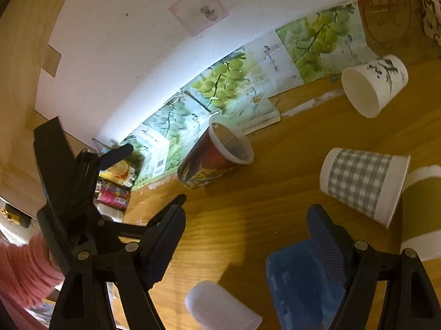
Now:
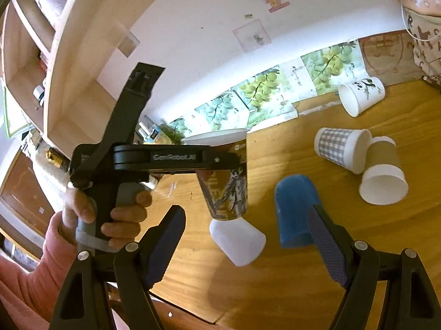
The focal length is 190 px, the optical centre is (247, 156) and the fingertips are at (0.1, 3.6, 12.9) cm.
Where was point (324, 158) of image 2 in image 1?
[336, 199]
